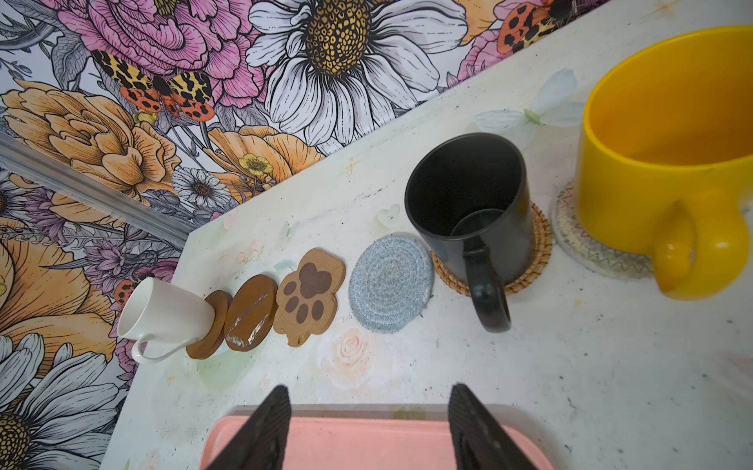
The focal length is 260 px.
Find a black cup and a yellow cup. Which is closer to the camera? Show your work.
Black cup: pixel (466, 190), depth ≈ 23.4 cm
Yellow cup: pixel (639, 217), depth ≈ 15.0 cm
Depths: 15.0 < 23.4
Answer: yellow cup
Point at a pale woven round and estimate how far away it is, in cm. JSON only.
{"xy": [393, 273], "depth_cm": 29.6}
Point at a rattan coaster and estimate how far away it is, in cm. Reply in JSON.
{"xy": [542, 230], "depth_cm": 23.1}
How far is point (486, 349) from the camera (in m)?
0.222
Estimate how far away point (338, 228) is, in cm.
38.5
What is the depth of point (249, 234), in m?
0.521
